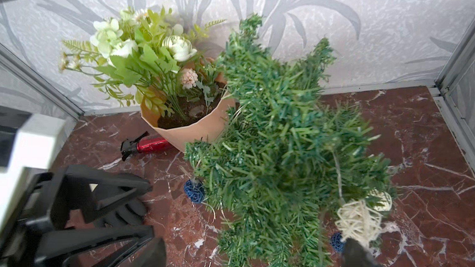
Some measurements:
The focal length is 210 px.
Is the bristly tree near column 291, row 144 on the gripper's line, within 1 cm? No
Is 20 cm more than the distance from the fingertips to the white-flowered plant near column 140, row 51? No
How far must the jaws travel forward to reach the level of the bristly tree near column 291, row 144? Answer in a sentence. Ignoring sideways offset, the bristly tree near column 291, row 144 is ahead of the fingertips along the gripper's pointing direction by 0.068 m.
